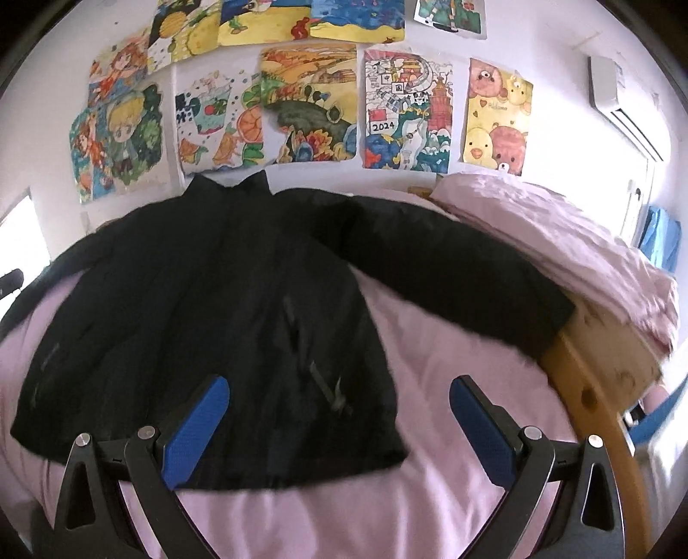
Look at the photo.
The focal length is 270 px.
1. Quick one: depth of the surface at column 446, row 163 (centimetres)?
66.4
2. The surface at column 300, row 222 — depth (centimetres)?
47.6
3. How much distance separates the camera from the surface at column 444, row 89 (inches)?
20.7
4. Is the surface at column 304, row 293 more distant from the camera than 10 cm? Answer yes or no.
yes
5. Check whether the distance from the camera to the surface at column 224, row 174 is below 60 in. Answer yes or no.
yes
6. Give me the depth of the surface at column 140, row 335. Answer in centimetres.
23.5
